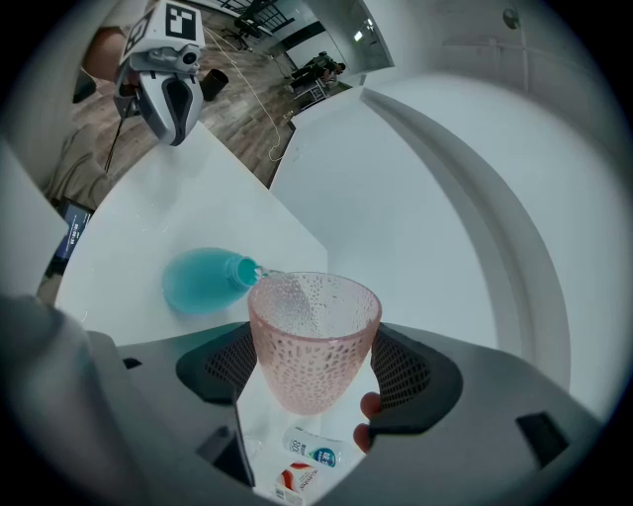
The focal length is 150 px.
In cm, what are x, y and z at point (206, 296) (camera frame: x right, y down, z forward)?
(-10.6, 4.6, 12.5)

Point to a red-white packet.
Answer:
[294, 481]

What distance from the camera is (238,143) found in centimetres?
126.6

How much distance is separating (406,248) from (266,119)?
8.372 feet

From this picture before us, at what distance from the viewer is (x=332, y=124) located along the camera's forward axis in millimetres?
1700

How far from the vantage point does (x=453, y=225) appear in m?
0.470

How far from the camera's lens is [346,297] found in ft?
0.329

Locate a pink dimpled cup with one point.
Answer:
(311, 336)

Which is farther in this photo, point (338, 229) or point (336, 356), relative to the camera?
point (338, 229)

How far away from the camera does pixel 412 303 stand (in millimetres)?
440

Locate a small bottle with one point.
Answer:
[309, 450]

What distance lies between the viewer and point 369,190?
790 millimetres

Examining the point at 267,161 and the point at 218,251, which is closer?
the point at 218,251

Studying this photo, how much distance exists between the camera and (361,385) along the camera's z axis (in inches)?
15.07

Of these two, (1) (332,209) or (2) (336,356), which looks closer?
(2) (336,356)

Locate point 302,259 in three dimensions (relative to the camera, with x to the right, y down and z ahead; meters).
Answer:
(-0.039, 0.028, 0.467)

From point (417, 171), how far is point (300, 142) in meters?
1.799

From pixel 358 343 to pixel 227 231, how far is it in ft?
0.919

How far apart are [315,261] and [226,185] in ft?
1.208

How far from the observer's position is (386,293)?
505 mm
